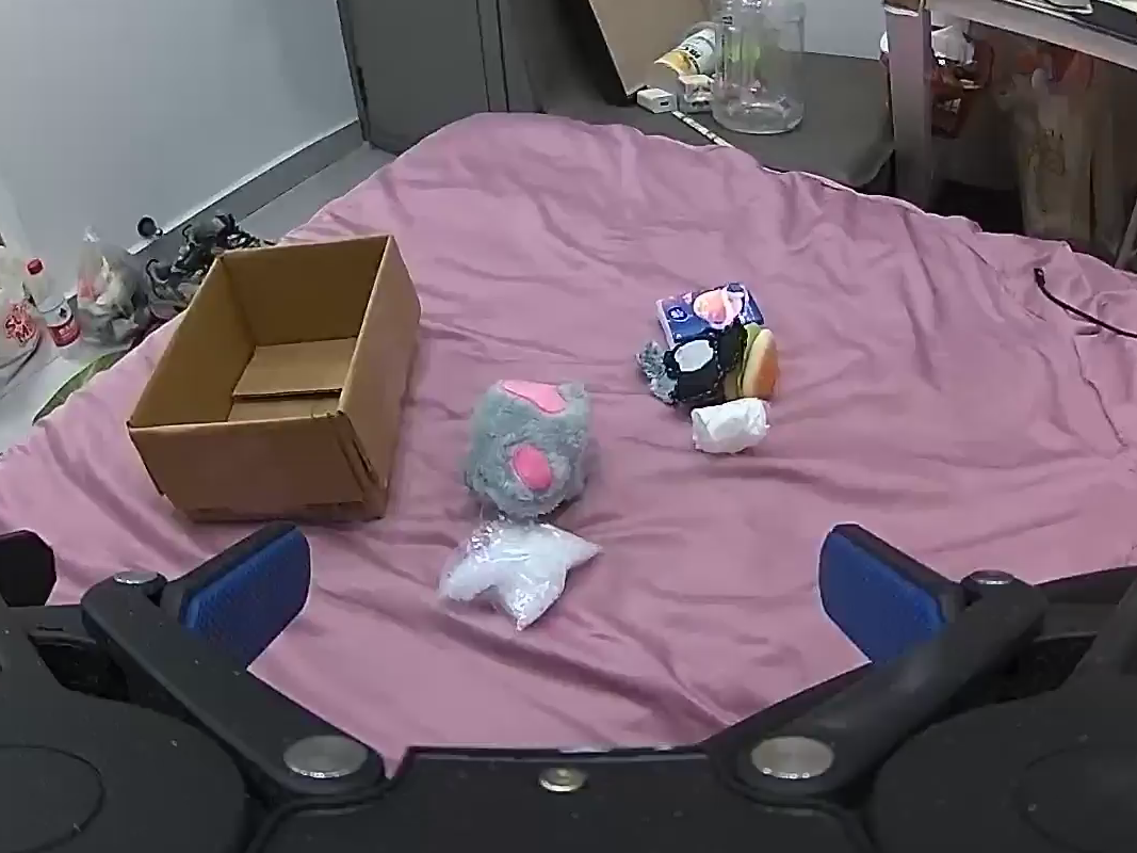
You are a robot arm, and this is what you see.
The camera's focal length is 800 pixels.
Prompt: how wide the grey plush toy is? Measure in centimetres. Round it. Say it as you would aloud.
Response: seven centimetres

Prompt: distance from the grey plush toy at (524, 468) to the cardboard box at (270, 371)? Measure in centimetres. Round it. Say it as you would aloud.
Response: twenty-nine centimetres

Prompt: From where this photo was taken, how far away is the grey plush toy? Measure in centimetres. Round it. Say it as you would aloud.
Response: forty-four centimetres

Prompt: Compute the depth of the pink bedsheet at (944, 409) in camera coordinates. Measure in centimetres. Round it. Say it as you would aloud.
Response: fifty-two centimetres

